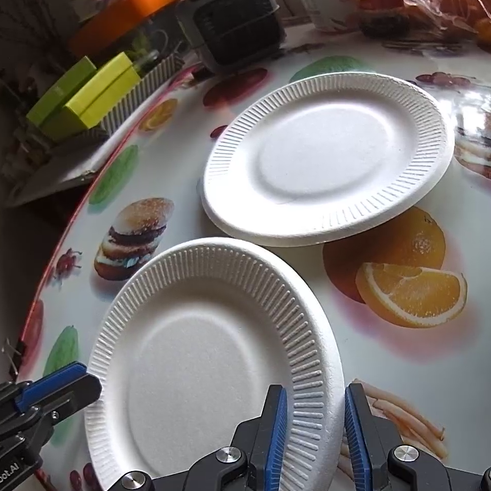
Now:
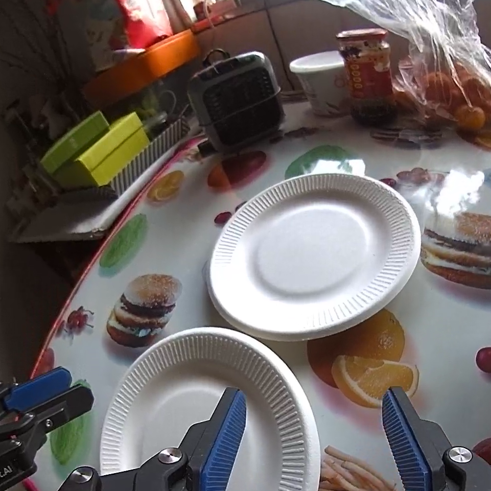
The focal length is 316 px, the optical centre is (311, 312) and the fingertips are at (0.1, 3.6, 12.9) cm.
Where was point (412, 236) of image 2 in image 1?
[443, 128]
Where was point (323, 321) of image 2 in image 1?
[343, 220]
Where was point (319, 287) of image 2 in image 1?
[335, 185]
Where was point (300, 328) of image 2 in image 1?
[314, 230]
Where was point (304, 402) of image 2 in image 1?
[323, 324]
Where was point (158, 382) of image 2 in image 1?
[144, 312]
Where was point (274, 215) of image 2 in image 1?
[277, 119]
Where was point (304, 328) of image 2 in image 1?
[319, 229]
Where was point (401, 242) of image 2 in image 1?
[431, 134]
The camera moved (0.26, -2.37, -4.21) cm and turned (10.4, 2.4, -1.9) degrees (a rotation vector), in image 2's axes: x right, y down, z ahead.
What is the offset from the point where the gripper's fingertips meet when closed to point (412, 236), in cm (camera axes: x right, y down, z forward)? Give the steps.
In image 1: (443, 128)
Lens distortion: too large to triangulate
Estimated depth ≈ 22.0 cm
Right of the camera ≈ 7.4 cm
Down from the camera ≈ -5.6 cm
From the fingertips = (right, down, depth) - fingertips = (7.4, -5.6, 22.0) - (0.1, 3.6, 12.9) = (7.3, -9.2, 9.1) cm
Between the fingers? no
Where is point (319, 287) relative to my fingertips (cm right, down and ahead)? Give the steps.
In image 1: (335, 185)
Lens distortion: too large to triangulate
Estimated depth ≈ 23.2 cm
Right of the camera = (x - centre x) * depth / focal length = (319 - 311) * 23.2 / 316 = 0.6 cm
Down from the camera = (y - centre y) * depth / focal length = (287 - 312) * 23.2 / 316 = -1.8 cm
From the fingertips = (right, down, depth) - fingertips = (0.6, -1.8, 23.2) - (0.1, 3.6, 12.9) = (0.5, -5.4, 10.3) cm
Between the fingers? no
